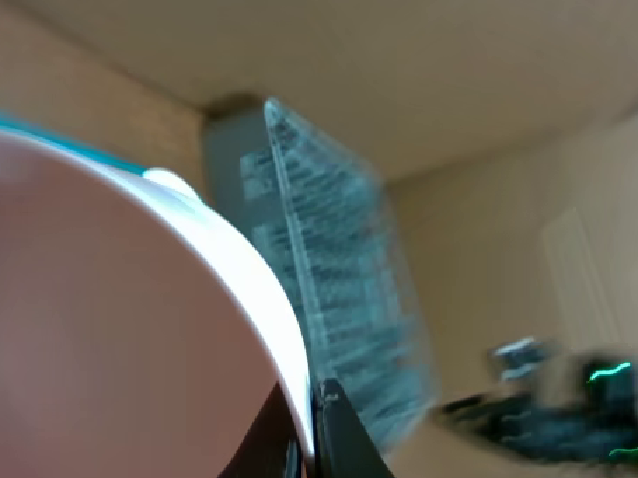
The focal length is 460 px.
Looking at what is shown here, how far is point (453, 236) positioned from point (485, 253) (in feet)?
0.282

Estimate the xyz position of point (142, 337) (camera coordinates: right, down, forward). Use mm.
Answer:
(-48, 27, 123)

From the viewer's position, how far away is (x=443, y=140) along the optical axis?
92.7 centimetres

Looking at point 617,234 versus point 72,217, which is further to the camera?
point 617,234

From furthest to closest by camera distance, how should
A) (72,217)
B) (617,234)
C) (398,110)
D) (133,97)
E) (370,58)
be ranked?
1. (617,234)
2. (398,110)
3. (370,58)
4. (133,97)
5. (72,217)

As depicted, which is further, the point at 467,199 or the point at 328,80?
the point at 467,199

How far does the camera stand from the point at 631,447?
1.619 ft

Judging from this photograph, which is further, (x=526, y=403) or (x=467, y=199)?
(x=467, y=199)

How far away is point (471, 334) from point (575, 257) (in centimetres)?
29.1

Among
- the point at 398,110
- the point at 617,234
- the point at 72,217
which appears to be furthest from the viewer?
the point at 617,234

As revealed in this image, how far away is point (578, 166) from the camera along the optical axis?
1047 mm

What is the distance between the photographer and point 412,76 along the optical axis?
25.42 inches

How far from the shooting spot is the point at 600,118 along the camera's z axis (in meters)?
0.981

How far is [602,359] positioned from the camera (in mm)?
533

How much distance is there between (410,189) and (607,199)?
44.2 centimetres

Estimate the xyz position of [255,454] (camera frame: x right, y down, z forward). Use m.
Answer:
(-0.009, 0.029, 0.062)

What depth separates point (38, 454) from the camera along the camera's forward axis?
120mm

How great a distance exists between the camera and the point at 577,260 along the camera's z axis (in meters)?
1.031

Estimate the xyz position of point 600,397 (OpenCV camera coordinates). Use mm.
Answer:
(315, 177, 514)

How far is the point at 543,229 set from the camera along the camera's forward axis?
41.88 inches

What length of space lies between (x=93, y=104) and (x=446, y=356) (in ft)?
3.173

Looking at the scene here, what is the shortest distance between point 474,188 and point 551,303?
0.319 meters

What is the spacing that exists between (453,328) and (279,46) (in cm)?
83.7
